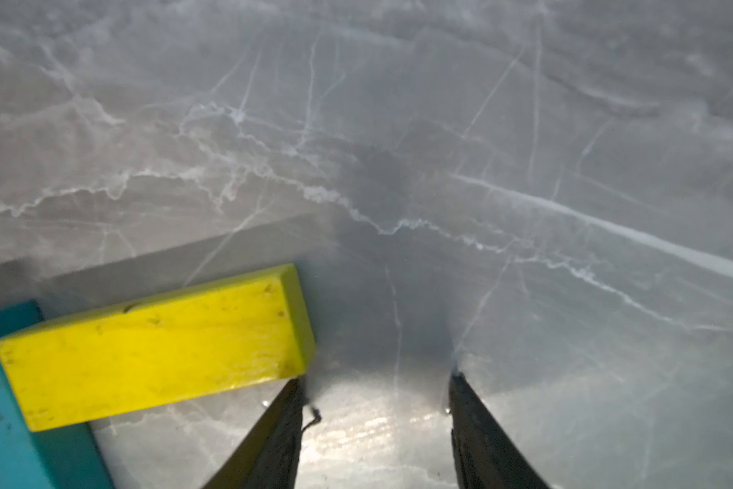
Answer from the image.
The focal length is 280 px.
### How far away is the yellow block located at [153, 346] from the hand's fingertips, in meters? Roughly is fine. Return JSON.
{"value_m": 0.07}

